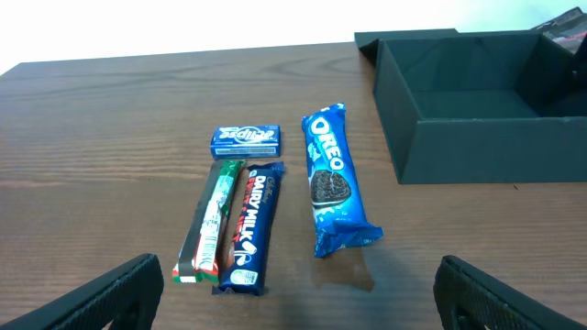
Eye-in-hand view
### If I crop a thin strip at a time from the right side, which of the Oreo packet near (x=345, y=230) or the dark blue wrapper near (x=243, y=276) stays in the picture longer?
The dark blue wrapper.

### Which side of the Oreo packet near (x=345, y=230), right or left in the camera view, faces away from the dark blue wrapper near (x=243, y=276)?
Right.

